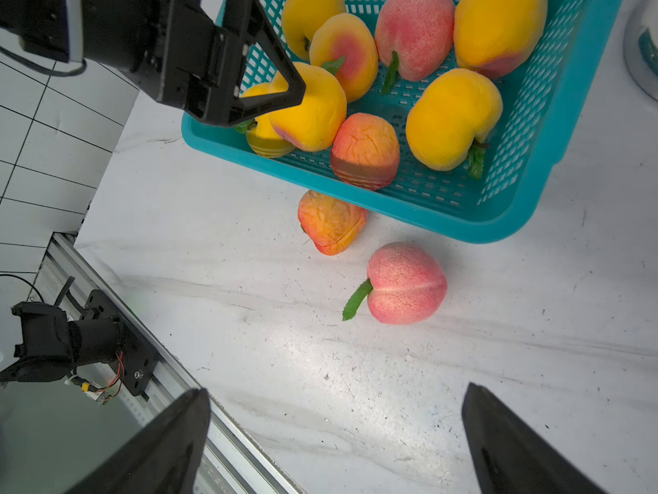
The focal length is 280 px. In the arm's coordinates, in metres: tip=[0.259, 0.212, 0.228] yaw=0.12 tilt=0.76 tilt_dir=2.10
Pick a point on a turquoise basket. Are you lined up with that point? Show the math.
Turquoise basket: pixel (482, 227)
Spot straight below the gripper: (407, 344)
Error right in the picture ≈ 0.065 m
Error up in the picture ≈ 0.082 m
Picture right, in the arm's axes = (cos(yaw), sin(yaw)) = (cos(0.12), sin(0.12)) = (0.993, 0.120)
Picture up, in the arm's axes = (-sin(yaw), cos(yaw)) = (-0.120, 0.993)
Move = error right * picture right + error up * picture up = 0.065 * (0.993, 0.120) + 0.082 * (-0.120, 0.993) = (0.055, 0.089) m
Goal = tip + move = (0.259, 0.212) + (0.055, 0.089) = (0.314, 0.301) m
Distance to move = sqrt(0.055^2 + 0.089^2) = 0.105 m
Lined up (within 0.02 m)? 0.105 >= 0.02, so no
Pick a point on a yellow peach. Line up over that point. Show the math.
Yellow peach: pixel (313, 107)
Spot straight below the gripper: (407, 344)
Error right in the picture ≈ -0.064 m
Error up in the picture ≈ 0.204 m
Picture right, in the arm's axes = (cos(yaw), sin(yaw)) = (cos(0.12), sin(0.12)) = (0.993, 0.120)
Picture up, in the arm's axes = (-sin(yaw), cos(yaw)) = (-0.120, 0.993)
Move = error right * picture right + error up * picture up = -0.064 * (0.993, 0.120) + 0.204 * (-0.120, 0.993) = (-0.088, 0.195) m
Goal = tip + move = (0.259, 0.212) + (-0.088, 0.195) = (0.171, 0.407) m
Distance to move = sqrt((-0.088)^2 + 0.195^2) = 0.214 m
Lined up already (within 0.02 m)? 0.214 >= 0.02, so no
